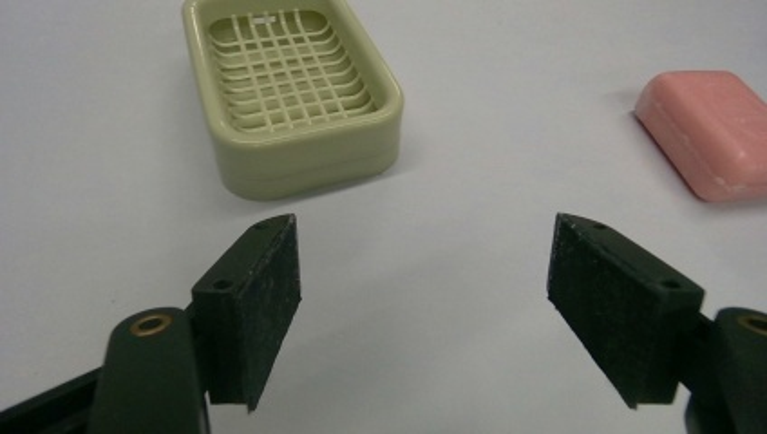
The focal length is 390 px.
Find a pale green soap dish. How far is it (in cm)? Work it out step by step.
Position in the image: (303, 94)
Endpoints: (203, 106), (382, 62)
Size in the image = sqrt((382 - 203)^2 + (106 - 62)^2) = 184 px
Physical size ≈ 8.3 cm
Depth = focal length * physical size / size in the image = 390 * 8.3 / 184 = 17.6 cm
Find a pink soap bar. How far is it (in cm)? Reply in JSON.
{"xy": [700, 113], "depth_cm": 20.0}
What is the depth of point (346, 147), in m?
0.169
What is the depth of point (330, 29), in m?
0.223
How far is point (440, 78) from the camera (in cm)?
23.8
